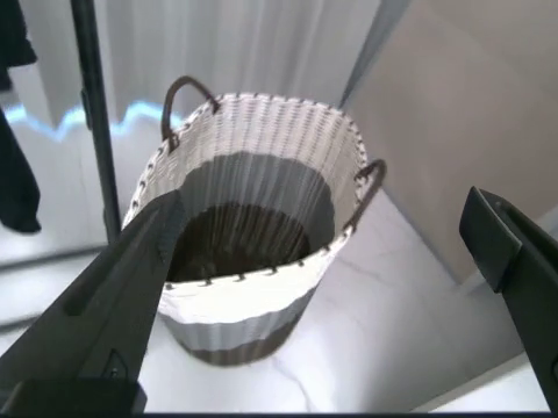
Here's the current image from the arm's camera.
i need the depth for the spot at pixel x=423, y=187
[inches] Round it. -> 47 in
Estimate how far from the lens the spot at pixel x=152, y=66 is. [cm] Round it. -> 109 cm
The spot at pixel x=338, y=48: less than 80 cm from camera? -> no
